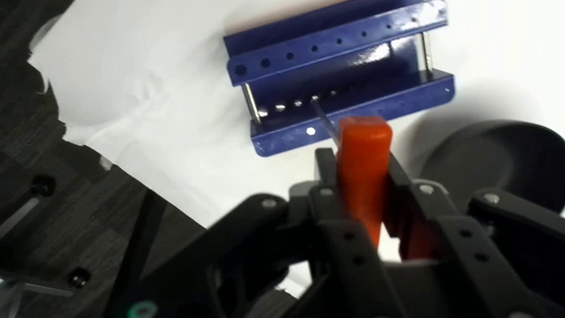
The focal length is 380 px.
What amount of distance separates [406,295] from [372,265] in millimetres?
10

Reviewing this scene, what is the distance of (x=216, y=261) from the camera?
0.094 m

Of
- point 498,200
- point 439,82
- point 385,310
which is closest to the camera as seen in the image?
point 385,310

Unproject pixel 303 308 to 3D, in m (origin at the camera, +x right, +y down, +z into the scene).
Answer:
(0.005, 0.033, 0.082)

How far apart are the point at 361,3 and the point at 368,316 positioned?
303 millimetres

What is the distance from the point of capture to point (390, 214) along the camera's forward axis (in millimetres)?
147

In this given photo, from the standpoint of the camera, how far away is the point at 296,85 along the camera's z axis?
1.137ft

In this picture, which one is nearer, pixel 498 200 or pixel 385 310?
pixel 385 310

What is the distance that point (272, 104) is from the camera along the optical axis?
35.4cm

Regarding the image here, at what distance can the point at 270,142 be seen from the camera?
33.0cm

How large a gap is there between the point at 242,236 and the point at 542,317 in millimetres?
70

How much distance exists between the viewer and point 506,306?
7.1 cm

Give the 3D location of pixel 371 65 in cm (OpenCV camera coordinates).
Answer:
(8.2, -8.5, 34.3)

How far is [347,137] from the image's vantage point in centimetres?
14.1

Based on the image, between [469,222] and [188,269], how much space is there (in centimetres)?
7.3

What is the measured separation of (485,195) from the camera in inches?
4.69

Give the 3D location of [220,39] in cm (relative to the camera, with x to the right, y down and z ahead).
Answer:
(-5.7, -11.1, 35.7)

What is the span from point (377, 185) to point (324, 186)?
27 mm

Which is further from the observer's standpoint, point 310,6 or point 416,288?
point 310,6

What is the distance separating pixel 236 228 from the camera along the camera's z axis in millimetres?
107

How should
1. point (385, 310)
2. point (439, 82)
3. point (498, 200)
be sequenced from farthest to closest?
point (439, 82) → point (498, 200) → point (385, 310)

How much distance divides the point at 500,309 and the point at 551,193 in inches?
15.90
